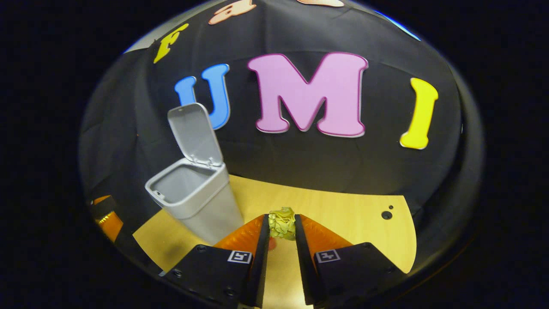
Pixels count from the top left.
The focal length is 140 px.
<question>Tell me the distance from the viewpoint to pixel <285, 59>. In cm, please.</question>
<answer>31.1</answer>
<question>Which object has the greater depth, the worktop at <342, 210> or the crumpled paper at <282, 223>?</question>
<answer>worktop</answer>
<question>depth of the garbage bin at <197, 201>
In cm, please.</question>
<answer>25.6</answer>
